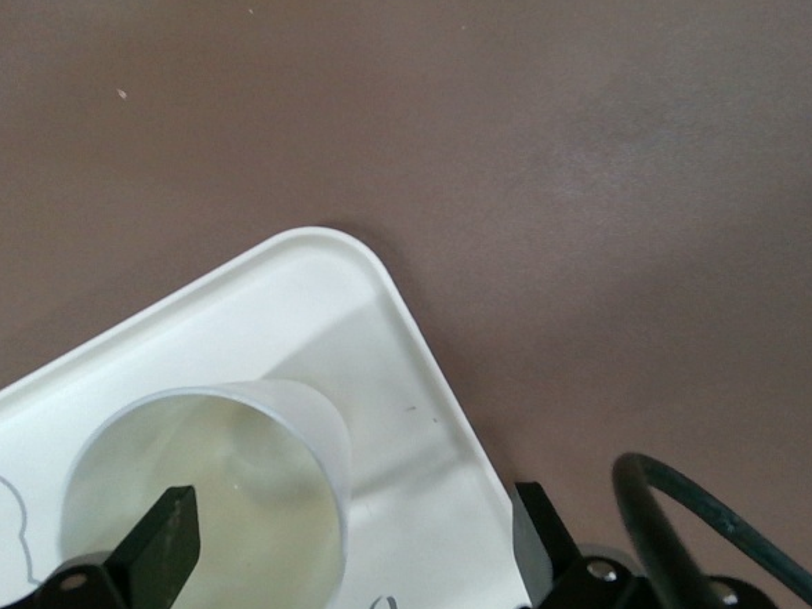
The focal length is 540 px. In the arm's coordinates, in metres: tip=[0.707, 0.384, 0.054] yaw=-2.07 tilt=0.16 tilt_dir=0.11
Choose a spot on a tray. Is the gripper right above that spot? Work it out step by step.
Tray: at (305, 308)
Going straight down, the gripper lands at: (373, 447)
Error right in the image ≈ -0.027 m
Error up in the image ≈ 0.056 m
Image right, in the arm's axes = (cos(yaw), sin(yaw)) = (cos(-2.07), sin(-2.07)) = (-0.479, -0.878)
Image up, in the arm's axes = (-sin(yaw), cos(yaw)) = (0.878, -0.479)
Move = error right × image right + error up × image up = -0.027 × (-0.479, -0.878) + 0.056 × (0.878, -0.479) = (0.062, -0.003) m
Target = tip + move = (0.707, 0.384) + (0.062, -0.003) = (0.769, 0.381) m
Distance to move = √(0.062² + (-0.003)²) = 0.062 m
Lined up (within 0.02 m)? 0.062 ≥ 0.02, so no
